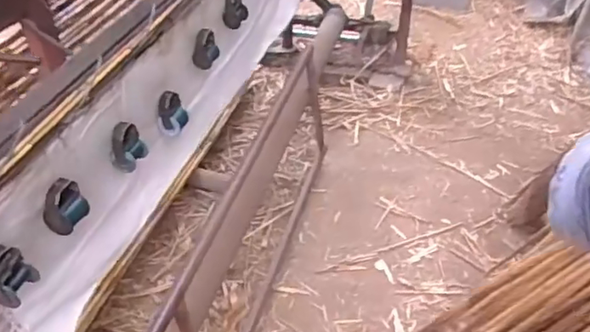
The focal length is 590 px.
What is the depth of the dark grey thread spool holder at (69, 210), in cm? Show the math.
Edges: (78, 186), (45, 224)
Actual size ≈ 6.9 cm
Apparent size = √((78 - 45)² + (224 - 186)²) = 50 px
Distance from the camera = focal length × actual size / apparent size = 590 × 6.9 / 50 = 81.4 cm
